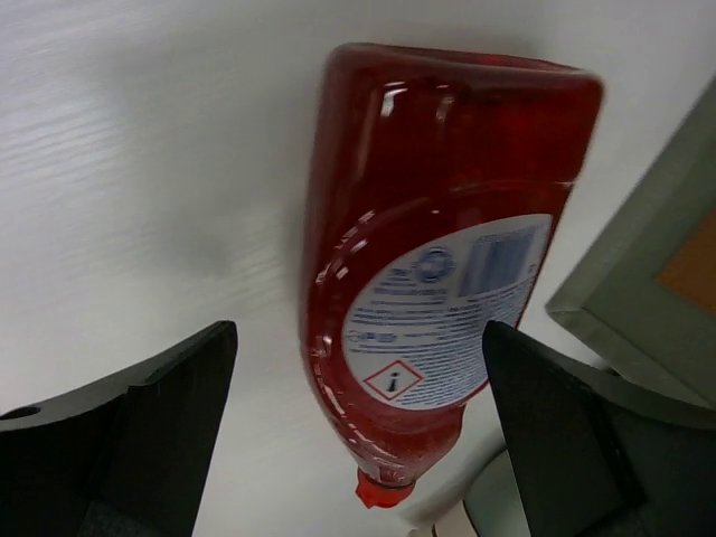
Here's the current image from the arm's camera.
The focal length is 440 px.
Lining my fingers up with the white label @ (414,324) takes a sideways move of 2 cm to the right.
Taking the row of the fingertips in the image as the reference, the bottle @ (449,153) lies above it.
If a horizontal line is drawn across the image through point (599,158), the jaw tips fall below it.
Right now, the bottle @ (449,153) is 7 cm from the gripper tips.
